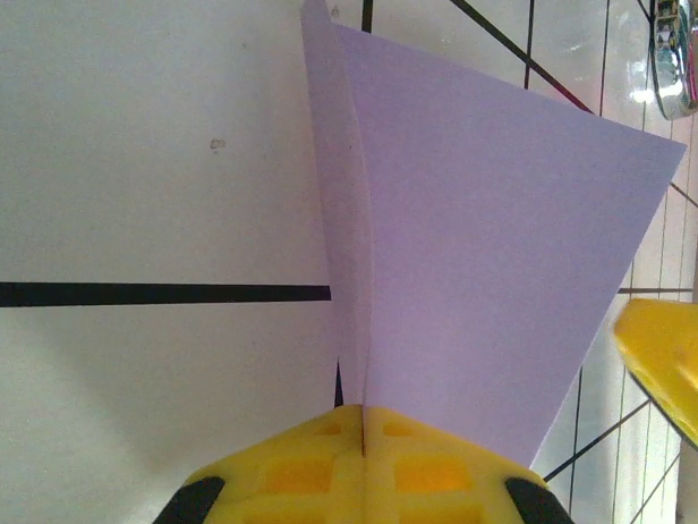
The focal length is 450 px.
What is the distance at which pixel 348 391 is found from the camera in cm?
12.9

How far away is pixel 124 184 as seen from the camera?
82 millimetres

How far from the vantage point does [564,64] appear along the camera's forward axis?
0.725 feet

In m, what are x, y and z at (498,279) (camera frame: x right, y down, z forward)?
(0.048, 0.006, 0.145)

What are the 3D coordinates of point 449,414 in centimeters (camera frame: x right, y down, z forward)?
(3.1, 4.7, 13.7)

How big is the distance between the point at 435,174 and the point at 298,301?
0.192ft

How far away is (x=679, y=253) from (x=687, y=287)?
0.08 metres

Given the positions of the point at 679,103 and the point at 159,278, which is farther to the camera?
the point at 679,103

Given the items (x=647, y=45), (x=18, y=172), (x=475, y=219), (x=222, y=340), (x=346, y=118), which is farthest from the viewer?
(x=647, y=45)

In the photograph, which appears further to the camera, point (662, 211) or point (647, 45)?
point (662, 211)

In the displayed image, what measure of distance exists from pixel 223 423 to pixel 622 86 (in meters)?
0.32

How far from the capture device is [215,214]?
0.10 meters

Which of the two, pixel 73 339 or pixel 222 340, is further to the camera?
pixel 222 340

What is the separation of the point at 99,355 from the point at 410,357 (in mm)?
82

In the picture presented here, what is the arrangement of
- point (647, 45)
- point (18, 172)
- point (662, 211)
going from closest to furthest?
1. point (18, 172)
2. point (647, 45)
3. point (662, 211)

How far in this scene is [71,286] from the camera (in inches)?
3.03

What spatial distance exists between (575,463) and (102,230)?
0.29 m

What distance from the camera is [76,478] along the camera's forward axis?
3.11 inches

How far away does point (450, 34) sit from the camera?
0.15 metres

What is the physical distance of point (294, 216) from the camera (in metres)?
0.11

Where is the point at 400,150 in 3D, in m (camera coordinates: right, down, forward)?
(0.015, -0.033, 0.131)

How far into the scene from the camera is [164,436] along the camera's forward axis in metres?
0.09
